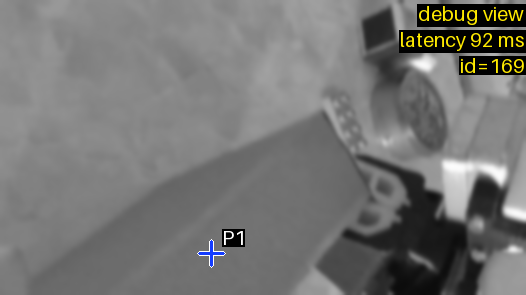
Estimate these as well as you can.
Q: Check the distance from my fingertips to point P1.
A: 7.9 centimeters
